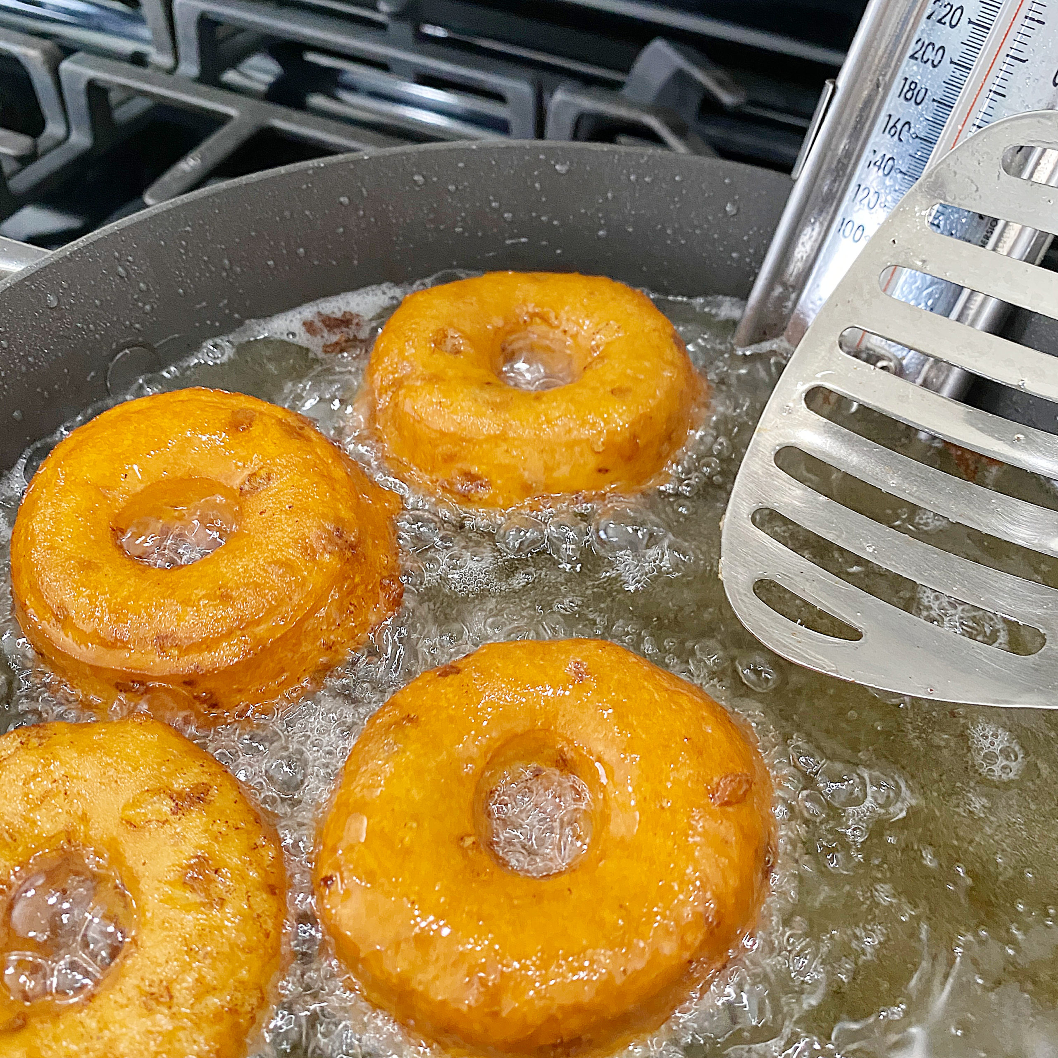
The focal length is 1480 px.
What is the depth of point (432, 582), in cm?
31.4
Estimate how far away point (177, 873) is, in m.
0.251
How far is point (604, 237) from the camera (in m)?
0.372
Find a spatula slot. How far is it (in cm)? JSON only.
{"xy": [898, 590], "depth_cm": 31.5}
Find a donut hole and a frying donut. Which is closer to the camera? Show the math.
Donut hole: at (537, 806), depth ≈ 27.7 cm
Frying donut: at (183, 513), depth ≈ 30.9 cm
Comparison: 27.7 < 30.9
Closer: donut hole
